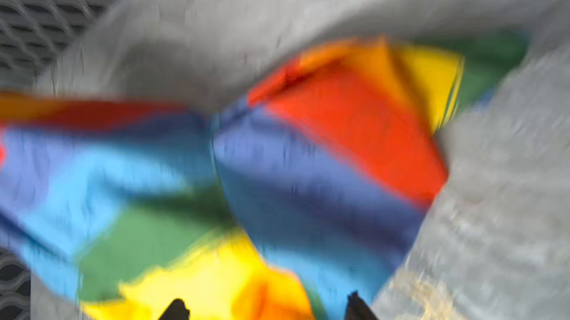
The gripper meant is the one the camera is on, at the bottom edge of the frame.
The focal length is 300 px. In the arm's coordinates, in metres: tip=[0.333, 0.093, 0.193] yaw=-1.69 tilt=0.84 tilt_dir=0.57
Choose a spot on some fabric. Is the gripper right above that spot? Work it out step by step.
Fabric: at (167, 174)
Where the gripper would land: (389, 242)
Gap right in the image ≈ -0.141 m
Gap up in the image ≈ 0.051 m
Image right, in the arm's axes = (cos(yaw), sin(yaw)) = (cos(-1.69), sin(-1.69)) = (-0.119, -0.993)
Image up, in the arm's axes = (-sin(yaw), cos(yaw)) = (0.993, -0.119)
Move = gap right × image right + gap up × image up = -0.141 × (-0.119, -0.993) + 0.051 × (0.993, -0.119) = (0.067, 0.134) m
Goal = tip + move = (0.333, 0.093) + (0.067, 0.134) = (0.400, 0.227) m
Distance to move = √(0.067² + 0.134²) = 0.150 m
Lined up (within 0.02 m)? 0.150 ≥ 0.02, so no
